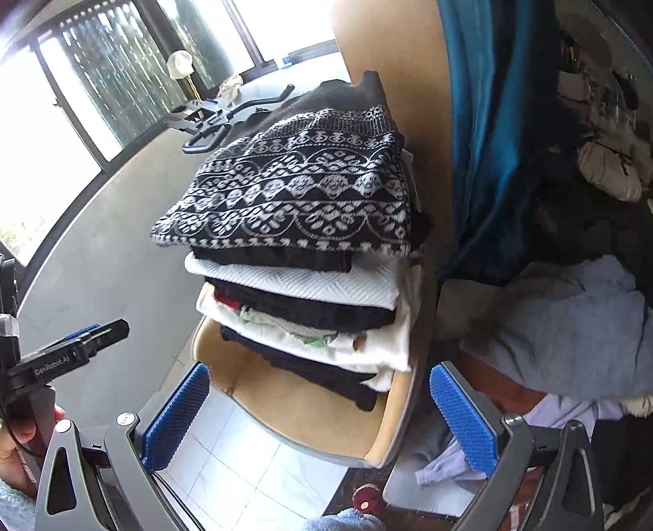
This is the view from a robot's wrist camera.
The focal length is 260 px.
Looking through the camera, point (454, 389) is about nine centimetres away.
In camera coordinates, the pale lilac cloth at (445, 461) has a depth of twenty-eight centimetres.
When point (322, 456) and point (463, 183) are compared by distance to the camera, the closer is point (463, 183).
The Euclidean distance from point (221, 317) to the pale lilac cloth at (445, 461) measures forty-nine centimetres.
Relative to the camera, point (163, 170) sits at a depth of one hundred ten centimetres.
